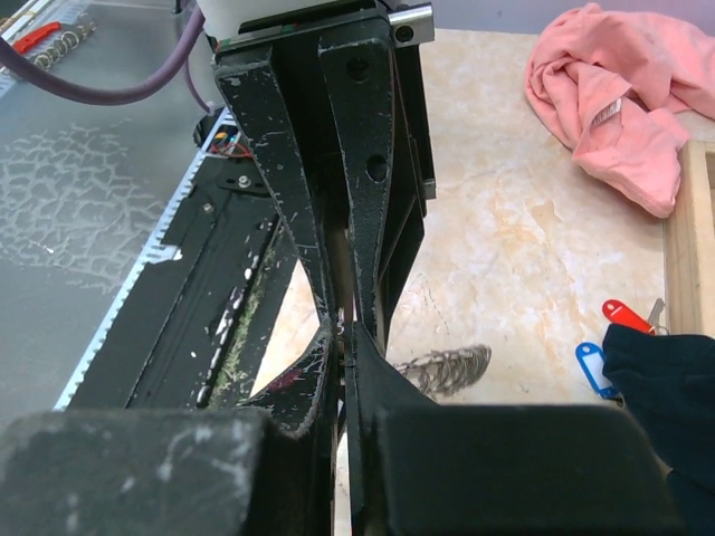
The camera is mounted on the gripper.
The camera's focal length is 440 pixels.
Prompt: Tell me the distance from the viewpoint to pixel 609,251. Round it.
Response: roughly 43 cm

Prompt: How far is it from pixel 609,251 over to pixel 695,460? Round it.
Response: roughly 21 cm

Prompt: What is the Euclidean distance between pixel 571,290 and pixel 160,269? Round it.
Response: roughly 41 cm

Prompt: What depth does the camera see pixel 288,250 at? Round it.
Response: roughly 47 cm

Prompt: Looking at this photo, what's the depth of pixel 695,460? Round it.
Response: roughly 27 cm

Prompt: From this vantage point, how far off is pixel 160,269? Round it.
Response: roughly 45 cm

